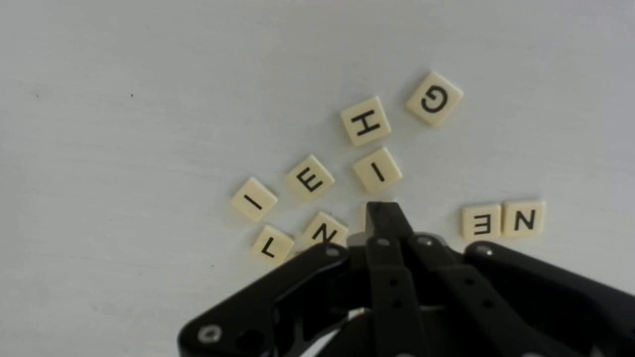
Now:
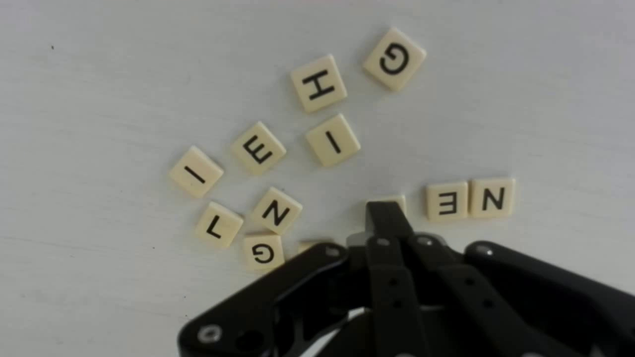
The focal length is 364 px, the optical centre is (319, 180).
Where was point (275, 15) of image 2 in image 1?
[327, 63]
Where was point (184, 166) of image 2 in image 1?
[244, 195]
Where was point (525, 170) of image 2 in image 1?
[555, 193]
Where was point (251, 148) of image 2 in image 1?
[303, 178]
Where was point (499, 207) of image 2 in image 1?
[530, 227]
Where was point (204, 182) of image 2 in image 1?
[261, 208]
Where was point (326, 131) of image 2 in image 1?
[371, 162]
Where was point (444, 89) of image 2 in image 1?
[479, 123]
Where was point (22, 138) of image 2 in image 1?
[102, 172]
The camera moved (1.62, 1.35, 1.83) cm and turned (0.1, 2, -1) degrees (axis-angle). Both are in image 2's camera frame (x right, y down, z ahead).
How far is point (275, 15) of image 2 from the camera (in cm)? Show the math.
In image 1: (327, 63)
Lens distortion: small
Corrected for the turn = (327, 63) rotated by (-0.1, -2, 1) degrees = (316, 64)
Shift in y = 64 - 15 = 49 px
Pixels from centre = 64 - 180 = -116 px
Depth = (focal length * move down - pixels from centre * move ahead) / shift = (364 * 1.35 - (-116) * 1.83) / 49 = (491.4 - (-212.28)) / 49 = 703.68 / 49 = 14.4 cm
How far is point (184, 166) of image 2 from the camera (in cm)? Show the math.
In image 1: (244, 195)
Lens distortion: small
Corrected for the turn = (244, 195) rotated by (-0.1, -2, 1) degrees = (230, 194)
Shift in x = 230 - 184 = 46 px
Pixels from centre = 230 - 319 = -89 px
Depth = (focal length * move right - pixels from centre * move ahead) / shift = (364 * 1.62 - (-89) * 1.83) / 46 = (589.68 - (-162.87)) / 46 = 752.55 / 46 = 16.4 cm
